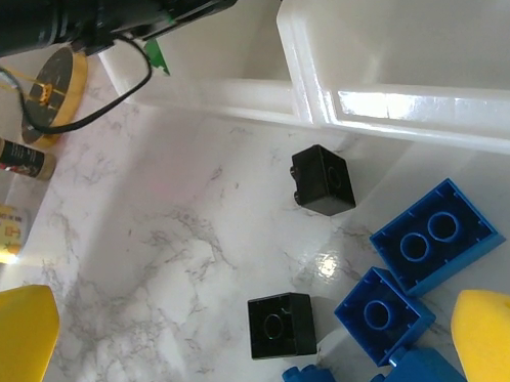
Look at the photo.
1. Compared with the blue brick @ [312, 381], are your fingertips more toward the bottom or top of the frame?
top
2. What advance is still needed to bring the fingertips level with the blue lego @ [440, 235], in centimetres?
8.3
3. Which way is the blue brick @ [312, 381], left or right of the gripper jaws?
right
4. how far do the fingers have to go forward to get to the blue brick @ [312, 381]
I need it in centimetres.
6.4
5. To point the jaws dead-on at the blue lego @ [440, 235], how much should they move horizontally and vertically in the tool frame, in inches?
right: 3.3, down: 1.5
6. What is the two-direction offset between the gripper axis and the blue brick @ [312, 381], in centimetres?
right: 2.9, down: 11.4
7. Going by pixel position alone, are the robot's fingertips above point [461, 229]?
no
